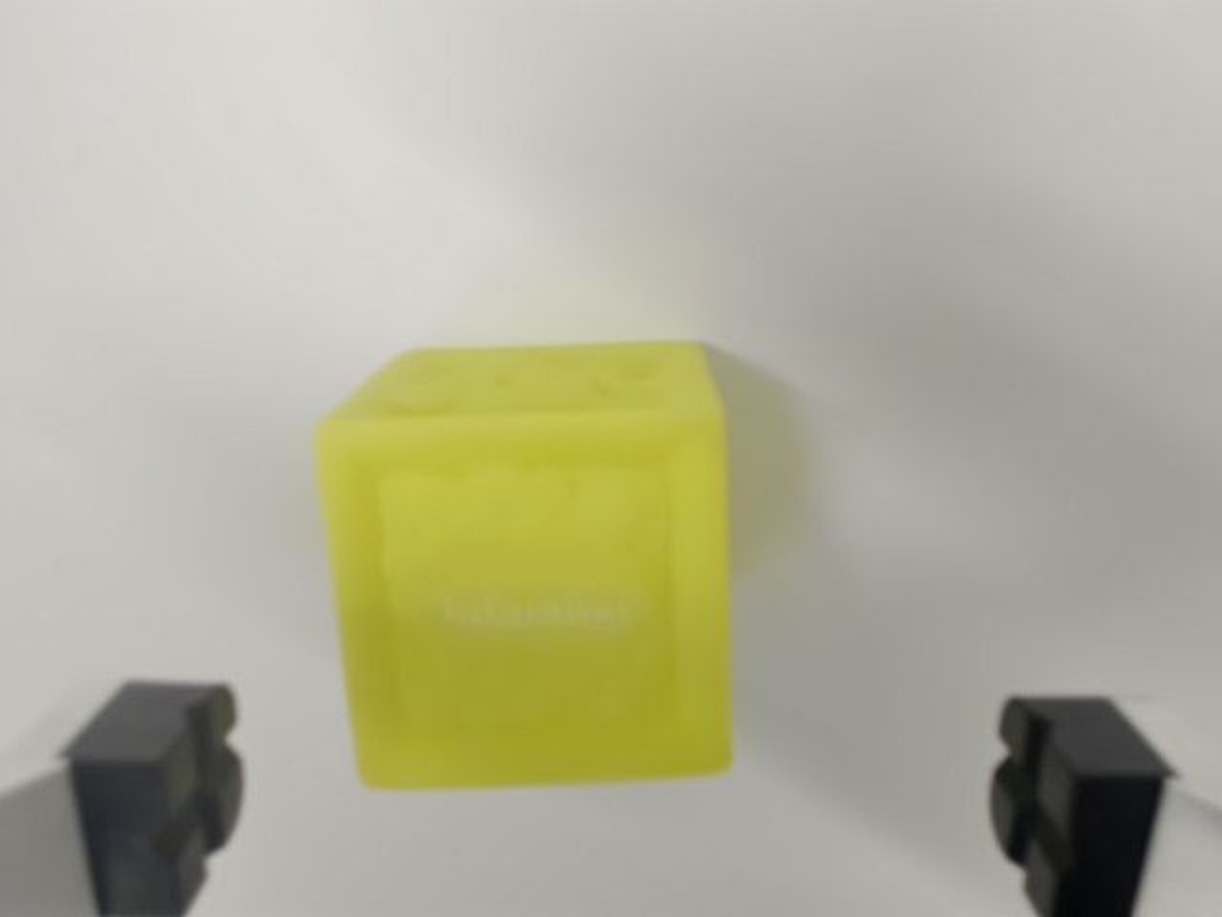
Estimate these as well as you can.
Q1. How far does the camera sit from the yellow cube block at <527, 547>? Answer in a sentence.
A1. I'd estimate 13.4 centimeters.

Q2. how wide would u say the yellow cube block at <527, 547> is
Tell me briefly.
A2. 5.5 centimeters, roughly.

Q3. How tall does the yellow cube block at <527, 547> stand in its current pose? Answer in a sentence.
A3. It stands 5.2 centimeters high.

